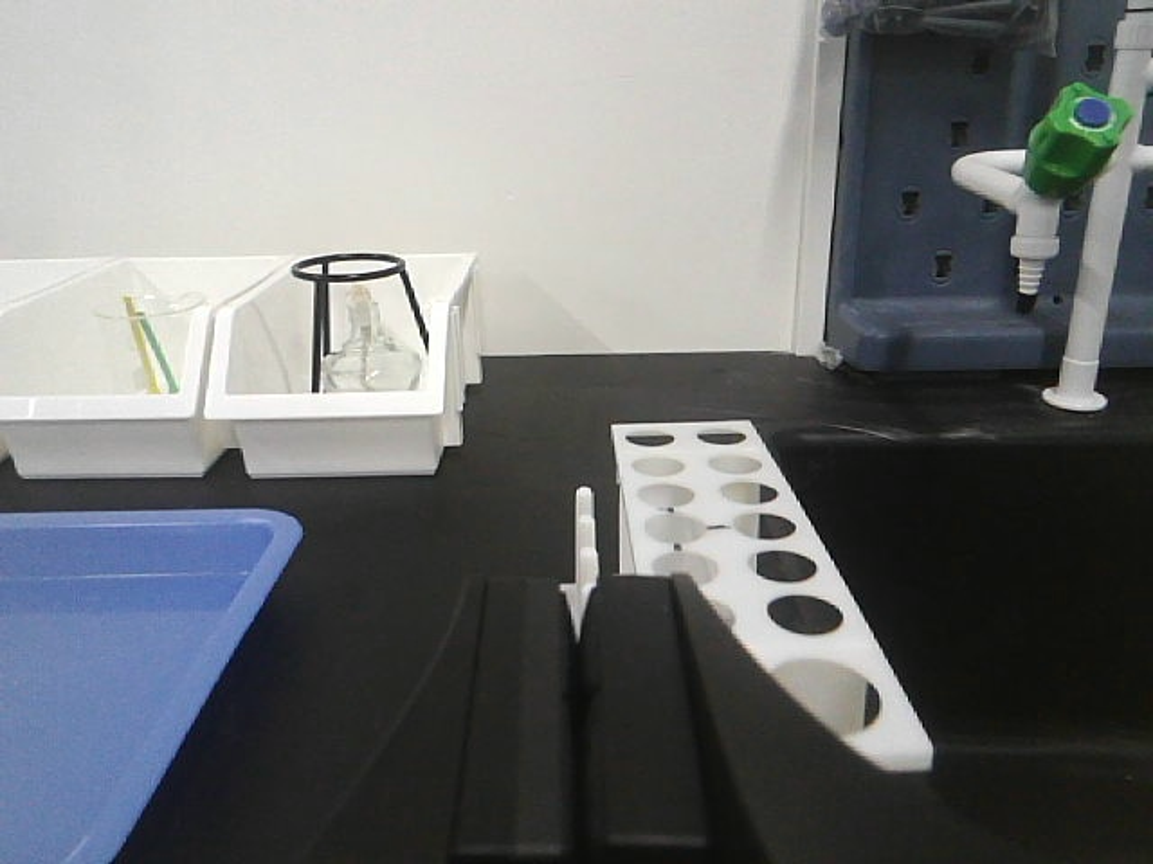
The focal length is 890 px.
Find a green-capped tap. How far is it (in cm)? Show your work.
Position in the image: (1074, 143)
Endpoints: (1039, 122), (1107, 162)
Apparent size = sqrt((1107 - 1039)**2 + (162 - 122)**2) = 79 px
Physical size ~ 3.9 cm
Distance = focal length * physical size / apparent size = 890 * 3.9 / 79 = 43.9 cm
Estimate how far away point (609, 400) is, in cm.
73.8
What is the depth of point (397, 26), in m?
0.761
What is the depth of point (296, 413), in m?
0.570
